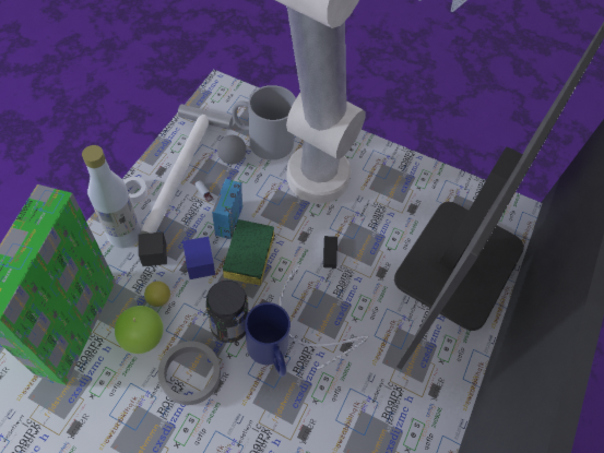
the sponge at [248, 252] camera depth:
98.7cm
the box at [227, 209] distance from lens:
97.6cm
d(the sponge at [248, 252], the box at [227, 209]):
8.3cm
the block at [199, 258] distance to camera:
96.4cm
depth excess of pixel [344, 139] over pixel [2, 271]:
26.1cm
